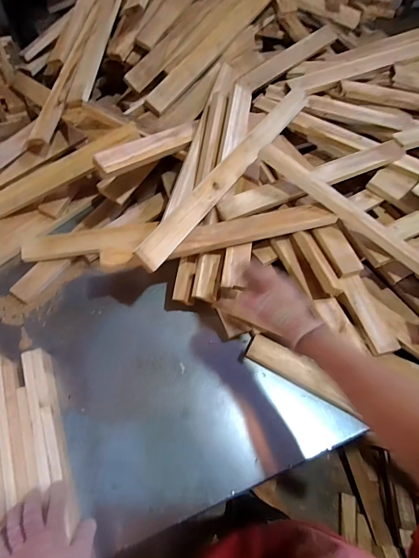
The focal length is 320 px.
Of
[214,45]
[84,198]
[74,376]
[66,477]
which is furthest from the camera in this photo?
[214,45]

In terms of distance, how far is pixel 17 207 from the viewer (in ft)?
2.47

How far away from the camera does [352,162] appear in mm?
806

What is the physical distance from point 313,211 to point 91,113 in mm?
546

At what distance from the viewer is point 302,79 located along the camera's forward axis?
0.95 meters

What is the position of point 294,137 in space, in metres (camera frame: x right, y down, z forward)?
(0.234, -0.394, 0.950)

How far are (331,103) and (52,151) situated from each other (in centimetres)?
77.8

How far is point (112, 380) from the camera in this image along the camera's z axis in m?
0.62

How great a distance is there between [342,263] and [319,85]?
1.849 ft

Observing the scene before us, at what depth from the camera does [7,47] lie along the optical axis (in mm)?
1142

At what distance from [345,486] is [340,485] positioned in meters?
0.02

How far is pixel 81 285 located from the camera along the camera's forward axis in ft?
2.33

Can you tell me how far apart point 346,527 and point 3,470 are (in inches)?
49.73

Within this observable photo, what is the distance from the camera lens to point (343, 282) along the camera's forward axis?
2.204 feet

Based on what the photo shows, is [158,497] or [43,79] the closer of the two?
[158,497]

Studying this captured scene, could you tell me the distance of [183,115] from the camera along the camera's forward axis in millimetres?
824

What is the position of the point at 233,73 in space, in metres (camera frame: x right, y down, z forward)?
(0.056, -0.528, 0.876)

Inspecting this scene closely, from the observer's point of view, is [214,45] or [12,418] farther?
[214,45]

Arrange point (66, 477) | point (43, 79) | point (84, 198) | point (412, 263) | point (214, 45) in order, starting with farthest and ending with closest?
point (43, 79)
point (214, 45)
point (84, 198)
point (412, 263)
point (66, 477)

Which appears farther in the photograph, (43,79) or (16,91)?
(43,79)

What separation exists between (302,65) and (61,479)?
46.92 inches

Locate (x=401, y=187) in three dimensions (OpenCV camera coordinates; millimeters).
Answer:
(472, -222, 844)

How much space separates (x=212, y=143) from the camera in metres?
0.75
